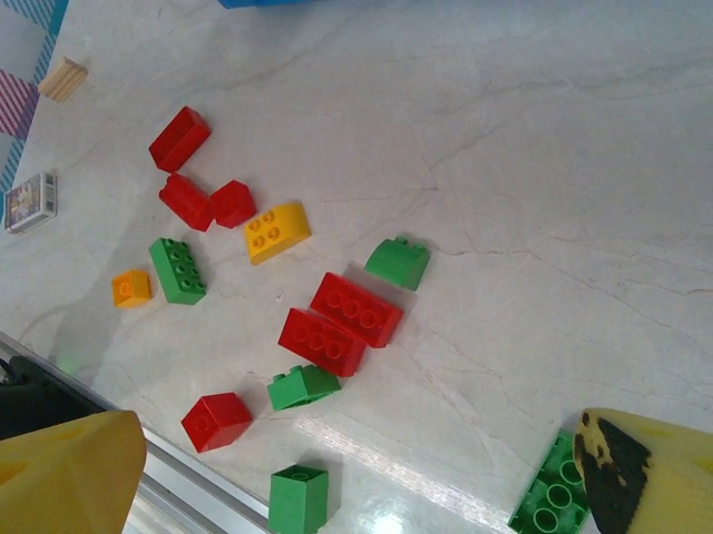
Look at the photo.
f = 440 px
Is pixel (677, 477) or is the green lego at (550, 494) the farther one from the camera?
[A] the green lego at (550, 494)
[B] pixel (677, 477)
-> A
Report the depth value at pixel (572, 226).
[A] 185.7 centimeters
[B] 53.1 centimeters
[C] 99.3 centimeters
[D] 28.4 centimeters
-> D
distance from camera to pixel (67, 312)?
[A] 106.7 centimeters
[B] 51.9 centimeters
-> B
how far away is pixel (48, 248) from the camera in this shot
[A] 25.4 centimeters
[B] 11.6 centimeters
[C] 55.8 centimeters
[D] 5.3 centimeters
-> C
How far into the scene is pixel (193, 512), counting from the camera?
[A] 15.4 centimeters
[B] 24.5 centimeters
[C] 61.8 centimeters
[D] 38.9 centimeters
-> D
